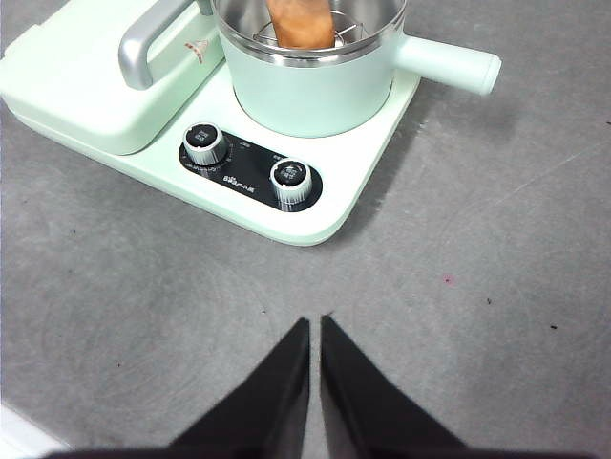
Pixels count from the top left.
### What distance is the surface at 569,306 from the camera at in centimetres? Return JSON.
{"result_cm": 36.2}

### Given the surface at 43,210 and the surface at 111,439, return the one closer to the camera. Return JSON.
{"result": "surface at 111,439"}

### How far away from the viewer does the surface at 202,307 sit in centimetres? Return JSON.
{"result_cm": 37.0}

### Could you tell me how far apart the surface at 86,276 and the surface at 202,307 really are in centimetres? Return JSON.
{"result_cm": 11.2}

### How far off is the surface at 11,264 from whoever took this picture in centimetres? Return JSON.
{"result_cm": 39.4}

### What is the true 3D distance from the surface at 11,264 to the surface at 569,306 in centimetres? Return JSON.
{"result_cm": 49.1}

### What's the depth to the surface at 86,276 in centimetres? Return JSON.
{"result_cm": 38.6}

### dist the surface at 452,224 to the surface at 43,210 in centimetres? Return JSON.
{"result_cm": 39.3}

